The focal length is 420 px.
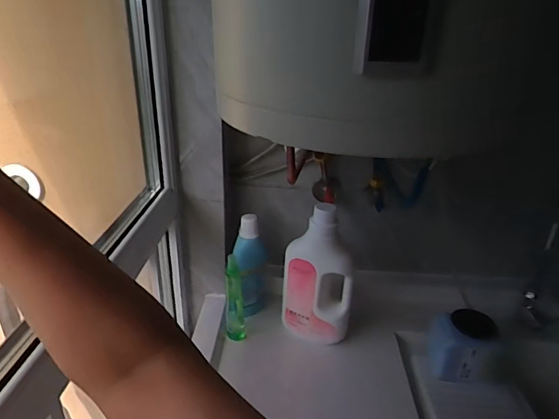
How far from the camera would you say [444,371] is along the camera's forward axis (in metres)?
0.852

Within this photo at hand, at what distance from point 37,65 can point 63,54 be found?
7.0 cm

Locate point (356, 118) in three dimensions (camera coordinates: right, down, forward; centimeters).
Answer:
(8.5, -10.0, 46.7)

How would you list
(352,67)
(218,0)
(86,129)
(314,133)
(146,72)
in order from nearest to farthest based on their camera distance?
(352,67)
(314,133)
(218,0)
(146,72)
(86,129)

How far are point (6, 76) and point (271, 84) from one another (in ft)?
2.188

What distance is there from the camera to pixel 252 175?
41.20 inches

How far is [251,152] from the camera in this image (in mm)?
974

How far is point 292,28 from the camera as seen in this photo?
50.7cm

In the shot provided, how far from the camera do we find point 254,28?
21.36 inches

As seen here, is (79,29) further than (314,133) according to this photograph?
Yes

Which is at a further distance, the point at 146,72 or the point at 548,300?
the point at 548,300

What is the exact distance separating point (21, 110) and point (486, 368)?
108.6 centimetres

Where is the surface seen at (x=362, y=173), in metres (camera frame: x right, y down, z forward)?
(0.192, -0.083, 0.975)

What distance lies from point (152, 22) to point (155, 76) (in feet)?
0.303

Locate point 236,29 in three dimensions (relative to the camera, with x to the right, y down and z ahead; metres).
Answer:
(-0.056, -0.234, 0.554)

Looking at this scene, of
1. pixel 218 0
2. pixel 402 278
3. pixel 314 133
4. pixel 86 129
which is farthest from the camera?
pixel 402 278

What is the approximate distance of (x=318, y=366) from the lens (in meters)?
0.949

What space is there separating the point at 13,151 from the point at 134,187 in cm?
29.4

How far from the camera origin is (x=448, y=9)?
0.394m

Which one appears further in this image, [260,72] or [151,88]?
[151,88]

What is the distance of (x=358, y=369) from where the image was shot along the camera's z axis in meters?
0.891

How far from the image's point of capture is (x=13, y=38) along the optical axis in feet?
2.790

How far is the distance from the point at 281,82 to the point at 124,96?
0.429m
